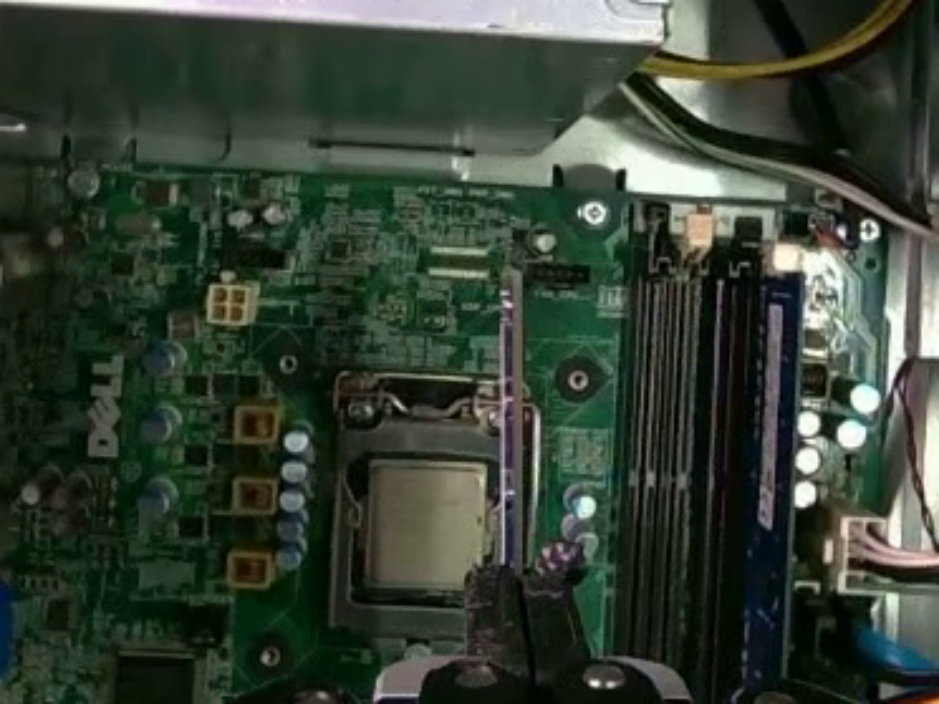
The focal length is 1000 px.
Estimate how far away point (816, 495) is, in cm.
25.2
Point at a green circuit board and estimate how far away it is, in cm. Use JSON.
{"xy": [218, 304], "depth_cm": 24.9}
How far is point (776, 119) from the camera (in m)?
0.274
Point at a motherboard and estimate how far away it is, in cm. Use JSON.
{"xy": [286, 399], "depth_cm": 25.9}
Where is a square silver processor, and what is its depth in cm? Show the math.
Pixel: (425, 538)
Edge pixels: (425, 463), (425, 591)
Span in pixels = 591 - 463 = 128 px
True span ≈ 3.3 cm
Distance from the camera = focal length × true span / span in pixels = 1000 × 3.3 / 128 = 25.8 cm
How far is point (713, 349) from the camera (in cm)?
25.7
